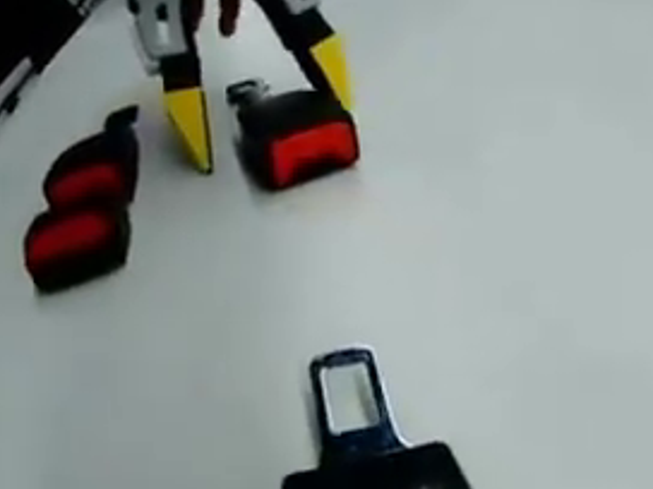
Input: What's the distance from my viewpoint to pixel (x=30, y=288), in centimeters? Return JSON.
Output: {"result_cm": 23.1}
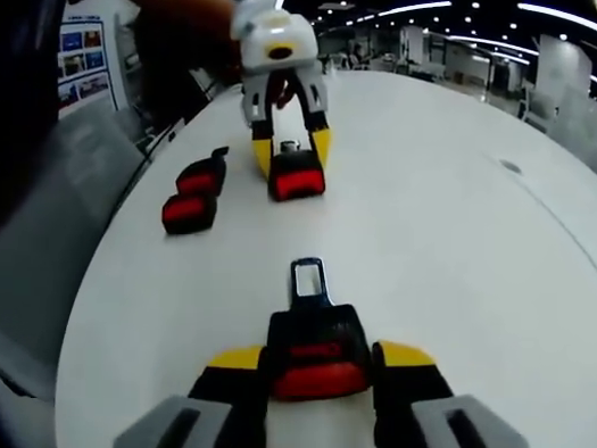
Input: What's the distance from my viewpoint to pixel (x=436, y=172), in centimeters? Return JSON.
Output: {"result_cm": 26.3}
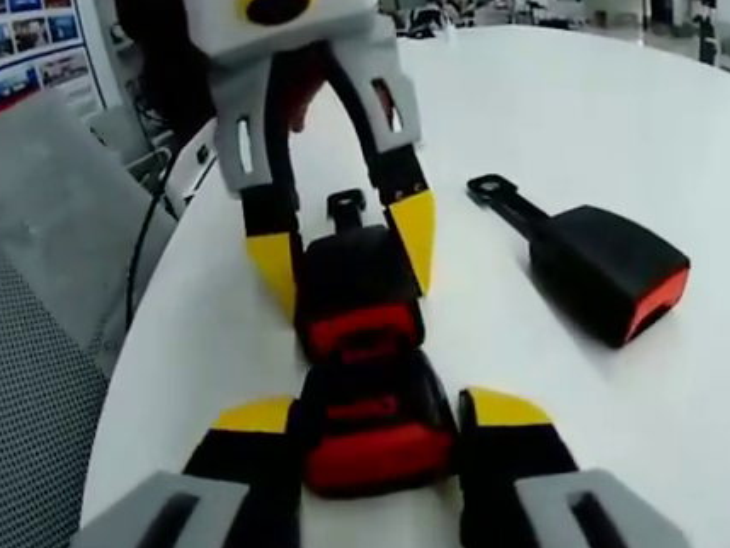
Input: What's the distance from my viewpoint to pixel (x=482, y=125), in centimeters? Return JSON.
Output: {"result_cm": 33.3}
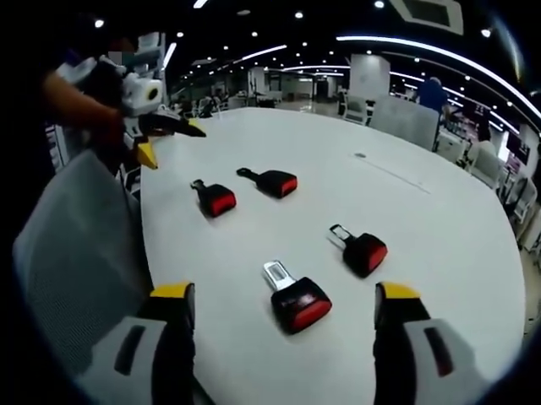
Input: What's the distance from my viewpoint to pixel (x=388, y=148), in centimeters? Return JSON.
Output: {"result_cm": 62.8}
